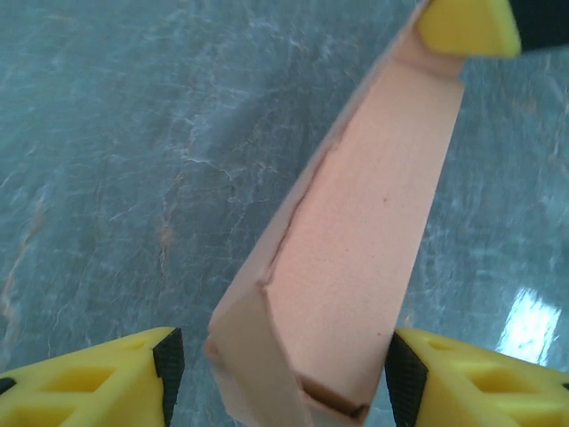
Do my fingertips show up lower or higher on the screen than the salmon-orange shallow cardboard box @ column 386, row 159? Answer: lower
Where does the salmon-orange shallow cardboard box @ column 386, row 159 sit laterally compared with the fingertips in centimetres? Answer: 3.3cm to the right
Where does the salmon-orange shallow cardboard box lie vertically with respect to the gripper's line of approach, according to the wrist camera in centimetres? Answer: 3.8cm up
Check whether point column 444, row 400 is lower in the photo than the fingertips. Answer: yes
